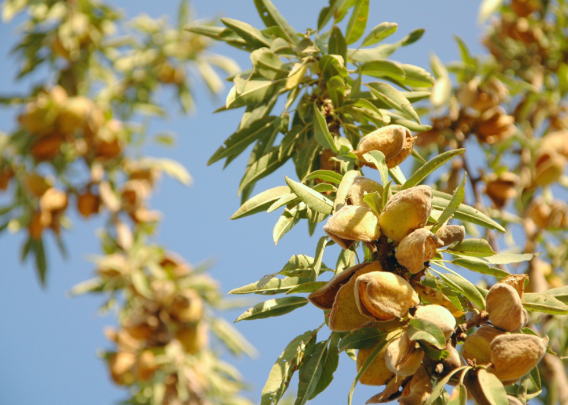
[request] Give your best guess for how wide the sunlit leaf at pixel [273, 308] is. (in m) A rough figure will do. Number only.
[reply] 0.01
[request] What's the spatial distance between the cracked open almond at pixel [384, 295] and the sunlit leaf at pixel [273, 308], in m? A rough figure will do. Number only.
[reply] 0.10
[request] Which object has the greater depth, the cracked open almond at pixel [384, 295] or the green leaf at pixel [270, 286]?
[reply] green leaf
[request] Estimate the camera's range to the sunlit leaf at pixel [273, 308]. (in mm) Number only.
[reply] 477
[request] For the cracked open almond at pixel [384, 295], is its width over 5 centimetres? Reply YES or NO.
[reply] NO
